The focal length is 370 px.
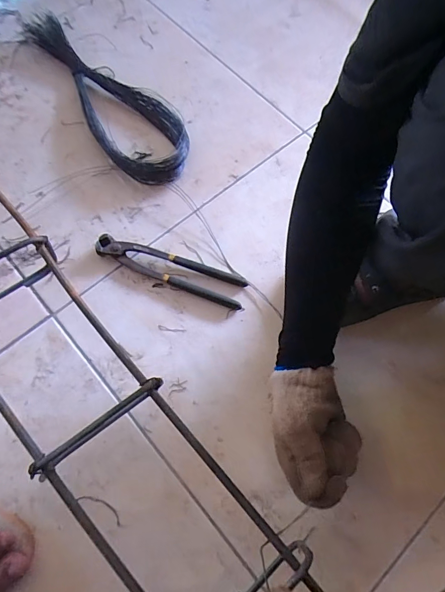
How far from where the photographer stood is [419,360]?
489 mm

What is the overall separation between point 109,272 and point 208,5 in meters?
0.57

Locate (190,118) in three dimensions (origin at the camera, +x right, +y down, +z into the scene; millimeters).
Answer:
(-54, -297, 614)

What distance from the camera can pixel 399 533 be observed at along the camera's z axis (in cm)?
42.8

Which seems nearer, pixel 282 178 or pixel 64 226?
pixel 64 226

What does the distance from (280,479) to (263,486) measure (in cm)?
2.1

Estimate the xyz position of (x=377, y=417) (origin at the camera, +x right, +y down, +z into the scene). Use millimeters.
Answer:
(199, 156, 474)

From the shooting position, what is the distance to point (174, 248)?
21.08 inches

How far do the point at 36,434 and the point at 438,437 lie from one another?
19.60 inches

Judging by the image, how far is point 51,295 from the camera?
50.6 centimetres

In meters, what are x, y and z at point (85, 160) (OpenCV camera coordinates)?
(-0.211, -0.208, 0.567)

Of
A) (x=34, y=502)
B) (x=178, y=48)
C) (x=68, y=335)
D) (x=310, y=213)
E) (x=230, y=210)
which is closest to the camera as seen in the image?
(x=310, y=213)

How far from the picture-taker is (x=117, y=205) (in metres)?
0.56

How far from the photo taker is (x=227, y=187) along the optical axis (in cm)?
58.5

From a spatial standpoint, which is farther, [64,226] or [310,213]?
[64,226]

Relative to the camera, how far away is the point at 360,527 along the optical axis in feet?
1.41

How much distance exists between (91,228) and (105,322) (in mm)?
149

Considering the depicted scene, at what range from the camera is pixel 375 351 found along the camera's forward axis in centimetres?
48.9

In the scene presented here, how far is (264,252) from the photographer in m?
0.54

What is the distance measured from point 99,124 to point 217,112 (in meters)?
0.20

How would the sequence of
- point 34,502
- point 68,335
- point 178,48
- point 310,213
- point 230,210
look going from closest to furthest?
1. point 310,213
2. point 34,502
3. point 68,335
4. point 230,210
5. point 178,48

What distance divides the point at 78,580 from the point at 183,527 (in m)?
0.12

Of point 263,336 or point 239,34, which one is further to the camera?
point 239,34
